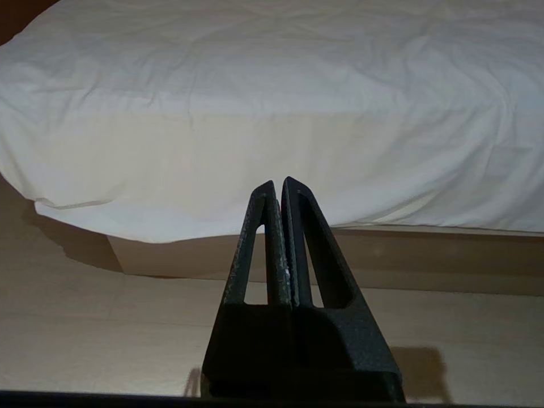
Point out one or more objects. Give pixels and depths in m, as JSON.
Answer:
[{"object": "floor", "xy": [25, 317], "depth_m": 0.866}]

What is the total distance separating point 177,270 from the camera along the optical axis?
3.054ft

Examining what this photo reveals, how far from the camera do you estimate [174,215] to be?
2.131 ft

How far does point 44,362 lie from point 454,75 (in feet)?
3.20

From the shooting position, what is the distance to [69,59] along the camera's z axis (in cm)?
56.8

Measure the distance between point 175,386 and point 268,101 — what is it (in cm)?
61.3

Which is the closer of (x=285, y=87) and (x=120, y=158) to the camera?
(x=285, y=87)

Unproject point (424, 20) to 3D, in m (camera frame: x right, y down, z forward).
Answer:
(0.273, -0.332, 0.692)

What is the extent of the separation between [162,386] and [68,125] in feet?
1.82

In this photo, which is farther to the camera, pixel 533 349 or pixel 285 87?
pixel 533 349

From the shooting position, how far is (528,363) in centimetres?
82.2

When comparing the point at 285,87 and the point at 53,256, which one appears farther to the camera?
the point at 53,256

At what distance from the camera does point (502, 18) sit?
692 millimetres

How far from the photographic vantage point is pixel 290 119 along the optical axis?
545mm

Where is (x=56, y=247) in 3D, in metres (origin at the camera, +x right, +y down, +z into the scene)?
(-0.616, 0.126, 1.010)

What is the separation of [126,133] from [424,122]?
442mm

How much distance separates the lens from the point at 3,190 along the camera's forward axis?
3.812ft

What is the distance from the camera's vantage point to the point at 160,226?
25.75 inches
